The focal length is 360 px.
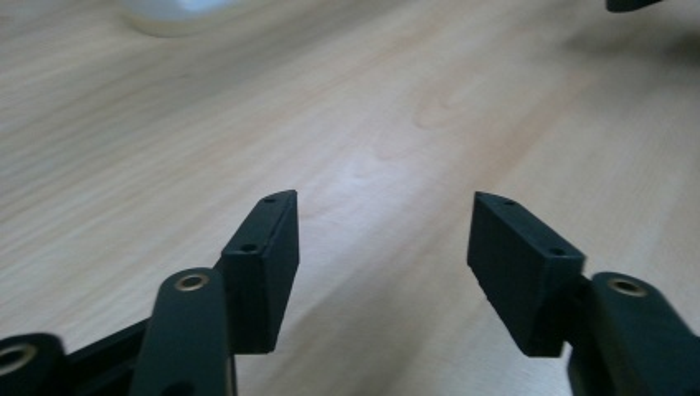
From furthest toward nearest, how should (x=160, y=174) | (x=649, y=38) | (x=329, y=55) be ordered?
(x=649, y=38), (x=329, y=55), (x=160, y=174)

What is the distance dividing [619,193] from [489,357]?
102 mm

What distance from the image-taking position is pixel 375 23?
22.7 centimetres

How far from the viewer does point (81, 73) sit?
0.607 feet

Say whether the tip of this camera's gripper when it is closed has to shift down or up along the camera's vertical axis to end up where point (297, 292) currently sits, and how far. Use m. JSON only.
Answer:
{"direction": "down", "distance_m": 0.025}

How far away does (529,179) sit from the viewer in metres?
0.159

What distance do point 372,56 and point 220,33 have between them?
91mm

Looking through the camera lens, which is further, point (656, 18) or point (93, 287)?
point (656, 18)

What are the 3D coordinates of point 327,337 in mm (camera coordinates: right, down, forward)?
(-7, 46, 118)

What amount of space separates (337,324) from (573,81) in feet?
0.633

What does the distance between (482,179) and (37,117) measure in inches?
8.09

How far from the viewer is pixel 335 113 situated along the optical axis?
0.575 feet

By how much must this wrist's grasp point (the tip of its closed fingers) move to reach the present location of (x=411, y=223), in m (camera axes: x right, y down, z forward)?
(0.015, 0.002, 0.028)

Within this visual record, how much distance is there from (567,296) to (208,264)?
0.110 m

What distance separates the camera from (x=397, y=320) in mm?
122

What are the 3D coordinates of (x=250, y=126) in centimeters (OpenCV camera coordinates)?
(-4.7, -3.4, 16.7)

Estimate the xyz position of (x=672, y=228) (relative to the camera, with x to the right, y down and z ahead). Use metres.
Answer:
(0.137, 0.013, 0.151)

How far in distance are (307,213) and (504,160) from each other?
0.306ft

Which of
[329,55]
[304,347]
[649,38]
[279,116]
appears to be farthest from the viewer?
[649,38]

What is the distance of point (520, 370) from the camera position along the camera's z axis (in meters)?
0.116

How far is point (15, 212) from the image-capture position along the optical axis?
0.135m

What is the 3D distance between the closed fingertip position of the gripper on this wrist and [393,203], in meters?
0.034

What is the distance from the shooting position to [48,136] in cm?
15.9

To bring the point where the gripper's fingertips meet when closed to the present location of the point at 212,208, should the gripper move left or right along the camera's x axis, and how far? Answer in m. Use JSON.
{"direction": "left", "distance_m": 0.064}

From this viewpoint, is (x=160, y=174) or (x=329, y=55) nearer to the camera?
(x=160, y=174)

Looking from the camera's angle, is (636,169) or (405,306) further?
(636,169)

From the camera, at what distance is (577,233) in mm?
146
